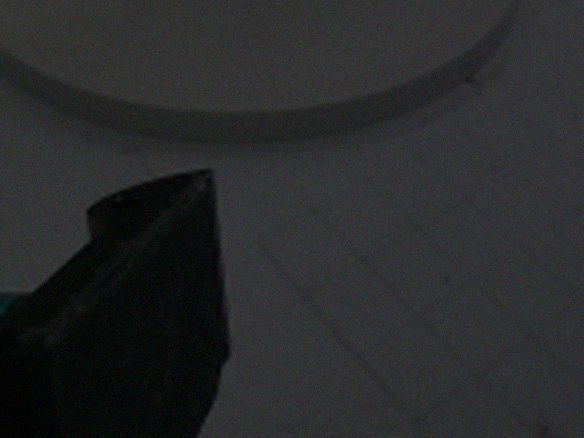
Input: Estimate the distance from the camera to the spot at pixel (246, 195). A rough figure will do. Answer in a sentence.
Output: The camera is separated from the spot at pixel (246, 195) by 26 centimetres.
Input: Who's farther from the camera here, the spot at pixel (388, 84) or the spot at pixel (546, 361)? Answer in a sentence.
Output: Depth comparison of the spot at pixel (388, 84) and the spot at pixel (546, 361): the farther is the spot at pixel (388, 84).
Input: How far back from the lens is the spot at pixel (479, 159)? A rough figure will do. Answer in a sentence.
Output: The camera sees the spot at pixel (479, 159) at a depth of 27 centimetres.
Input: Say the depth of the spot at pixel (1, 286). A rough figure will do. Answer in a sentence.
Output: The camera is separated from the spot at pixel (1, 286) by 24 centimetres.
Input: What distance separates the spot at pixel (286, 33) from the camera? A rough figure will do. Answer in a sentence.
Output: In camera coordinates, the spot at pixel (286, 33) has a depth of 30 centimetres.
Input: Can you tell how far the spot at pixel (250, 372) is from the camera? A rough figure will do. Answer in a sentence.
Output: The spot at pixel (250, 372) sits 22 centimetres from the camera.
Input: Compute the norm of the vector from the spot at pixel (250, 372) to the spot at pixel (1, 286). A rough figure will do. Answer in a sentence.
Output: The spot at pixel (250, 372) and the spot at pixel (1, 286) are 7 centimetres apart.
